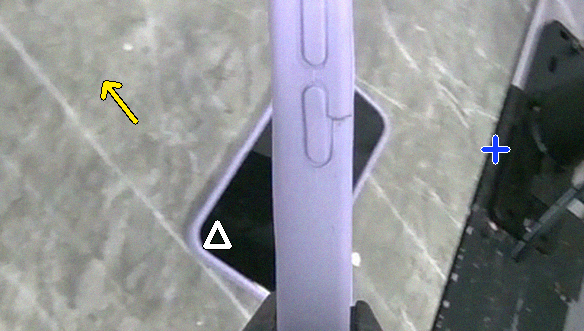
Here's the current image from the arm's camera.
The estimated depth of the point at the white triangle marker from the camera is 13.9 inches.
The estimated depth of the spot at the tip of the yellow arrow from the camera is 14.0 inches.
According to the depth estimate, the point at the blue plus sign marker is 18.7 inches from the camera.
